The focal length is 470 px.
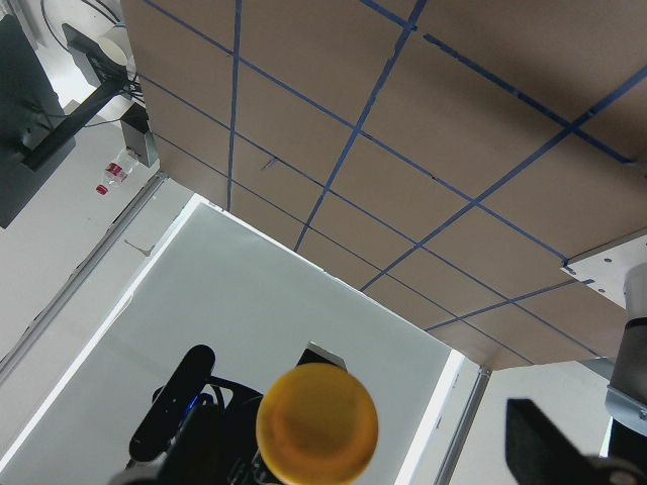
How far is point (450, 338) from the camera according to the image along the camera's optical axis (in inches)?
56.58

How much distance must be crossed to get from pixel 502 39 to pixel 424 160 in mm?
269

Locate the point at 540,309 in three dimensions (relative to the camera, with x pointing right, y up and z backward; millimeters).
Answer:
(462, -145, -1011)

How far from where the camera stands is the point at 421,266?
1.120 metres

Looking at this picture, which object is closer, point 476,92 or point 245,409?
point 245,409

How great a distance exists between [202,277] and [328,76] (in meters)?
1.980

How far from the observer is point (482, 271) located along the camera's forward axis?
99.5 cm

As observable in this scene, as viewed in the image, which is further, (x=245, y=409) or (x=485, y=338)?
(x=485, y=338)

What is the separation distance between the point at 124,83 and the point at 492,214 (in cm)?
95.5

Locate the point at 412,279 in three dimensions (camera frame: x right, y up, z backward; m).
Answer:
(0.224, -0.094, -1.205)

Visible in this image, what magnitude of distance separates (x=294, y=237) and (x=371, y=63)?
761 millimetres

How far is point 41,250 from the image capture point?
8.308ft

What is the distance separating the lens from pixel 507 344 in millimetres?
1254

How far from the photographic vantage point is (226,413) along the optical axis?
1.021 ft

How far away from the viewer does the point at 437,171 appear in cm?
78.9

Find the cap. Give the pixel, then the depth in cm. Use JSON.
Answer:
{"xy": [316, 423], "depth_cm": 15.4}

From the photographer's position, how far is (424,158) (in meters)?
0.778

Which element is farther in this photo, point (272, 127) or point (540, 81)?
point (272, 127)
